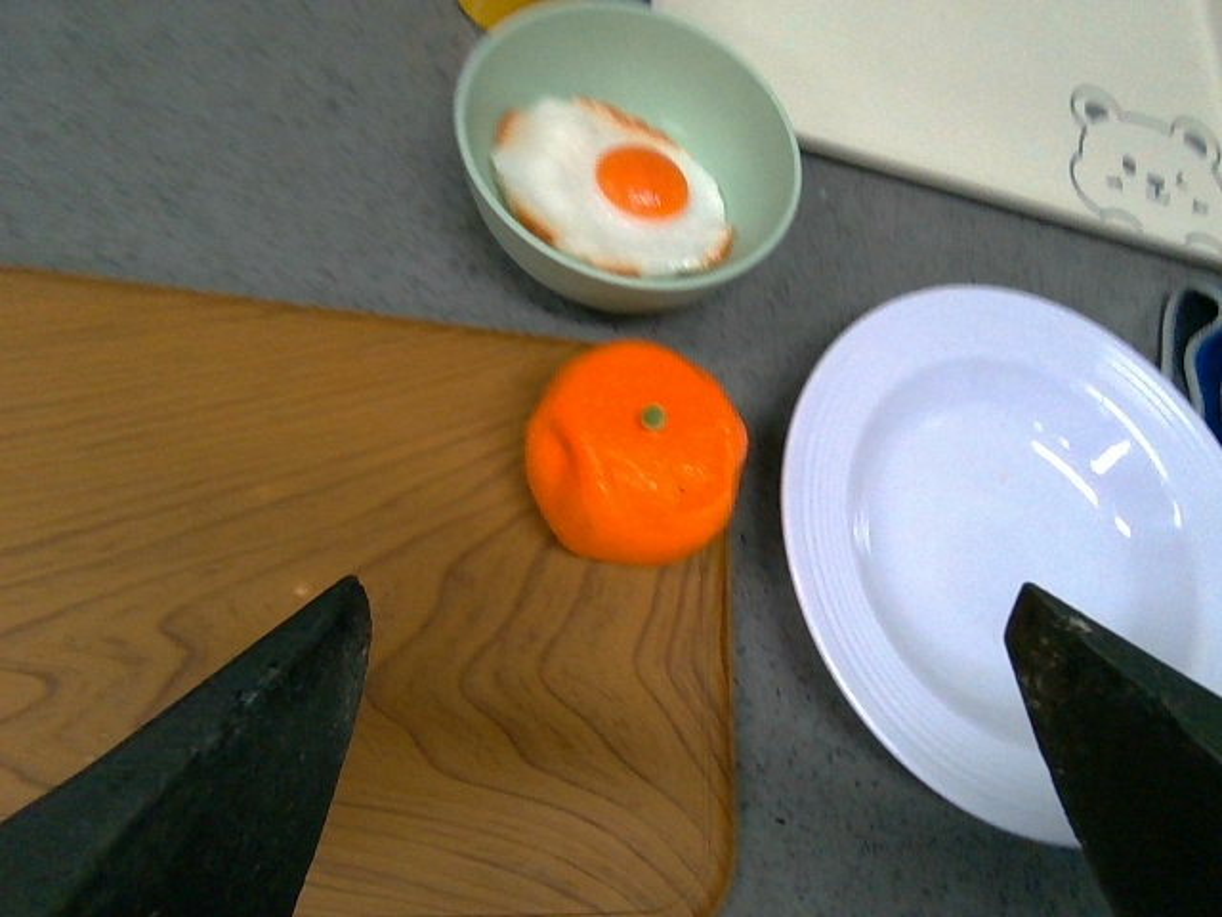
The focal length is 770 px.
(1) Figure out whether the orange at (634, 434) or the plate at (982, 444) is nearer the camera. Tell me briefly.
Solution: It's the orange.
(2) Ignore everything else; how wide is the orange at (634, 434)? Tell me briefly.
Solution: It's about 0.068 meters across.
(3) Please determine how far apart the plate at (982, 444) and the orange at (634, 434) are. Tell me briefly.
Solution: Close to 0.193 meters.
